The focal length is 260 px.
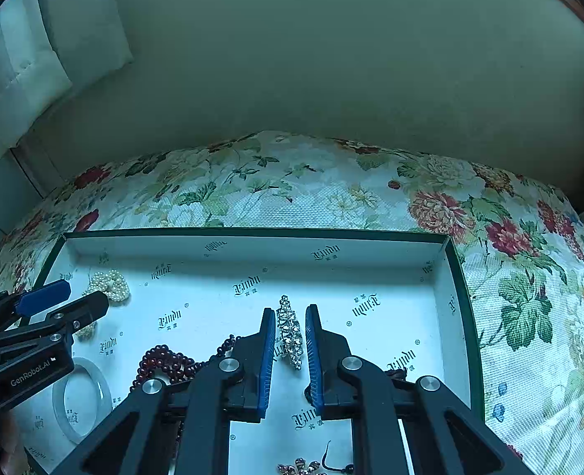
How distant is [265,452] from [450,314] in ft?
0.42

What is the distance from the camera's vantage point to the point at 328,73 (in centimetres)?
27.4

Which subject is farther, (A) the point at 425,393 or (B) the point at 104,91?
(B) the point at 104,91

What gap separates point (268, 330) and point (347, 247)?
0.07m

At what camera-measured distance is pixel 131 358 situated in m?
0.13

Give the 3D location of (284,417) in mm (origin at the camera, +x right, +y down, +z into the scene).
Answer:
(-4, 95, 110)

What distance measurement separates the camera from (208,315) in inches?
6.01

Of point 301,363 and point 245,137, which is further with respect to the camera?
point 245,137

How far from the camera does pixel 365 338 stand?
0.443ft

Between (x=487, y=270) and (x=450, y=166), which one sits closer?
(x=487, y=270)

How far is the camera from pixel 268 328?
10.1cm

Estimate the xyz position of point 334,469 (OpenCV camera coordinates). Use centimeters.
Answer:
(2.2, 11.8, 8.8)

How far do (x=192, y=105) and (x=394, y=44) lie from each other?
286 millimetres

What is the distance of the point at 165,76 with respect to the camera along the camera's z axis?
11.01 inches

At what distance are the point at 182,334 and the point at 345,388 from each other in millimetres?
117

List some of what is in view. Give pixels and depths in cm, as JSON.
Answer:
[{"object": "rhinestone clip", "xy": [291, 331], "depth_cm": 13.6}]

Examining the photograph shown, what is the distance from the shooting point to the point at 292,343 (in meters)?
0.13

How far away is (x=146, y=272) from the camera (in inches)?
7.03
